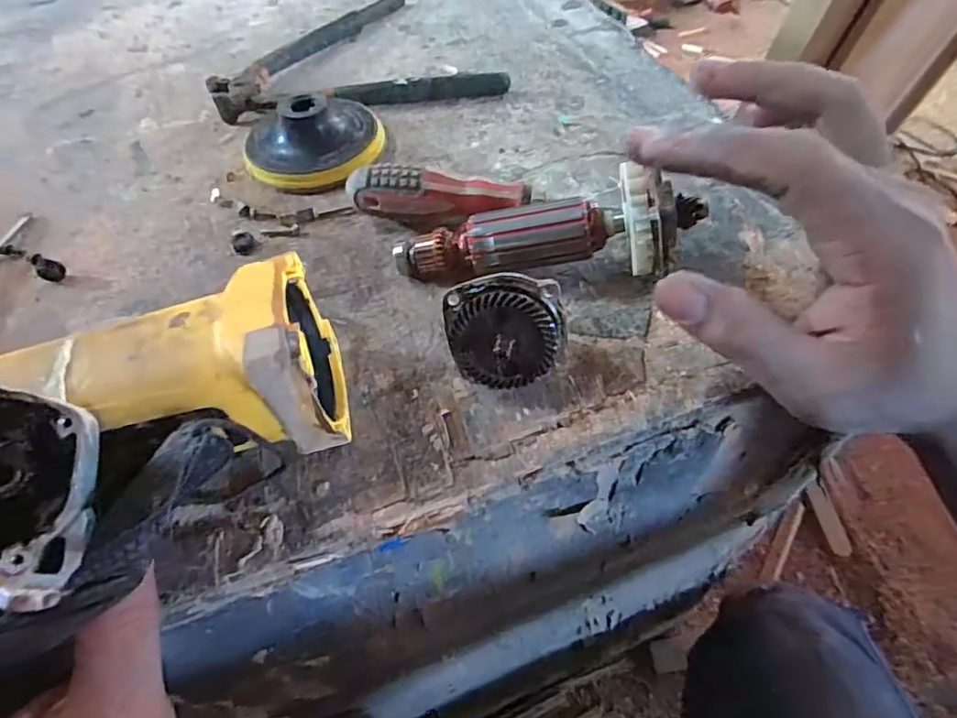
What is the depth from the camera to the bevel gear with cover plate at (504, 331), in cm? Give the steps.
Opposite edges: (444, 331), (566, 331)
True size parallel to the image plane ≈ 5.2 cm
Apparent size = 566 - 444 = 122 px
Focal length ≈ 580 px
Depth = focal length · true size / apparent size = 580 · 5.2 / 122 = 24.7 cm
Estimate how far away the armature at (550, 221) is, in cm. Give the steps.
Opposite edges: (393, 246), (677, 237)
True size parallel to the image plane ≈ 14.3 cm
Apparent size = √((677 - 393)² + (246 - 237)²) = 284 px
Depth = focal length · true size / apparent size = 580 · 14.3 / 284 = 29.2 cm
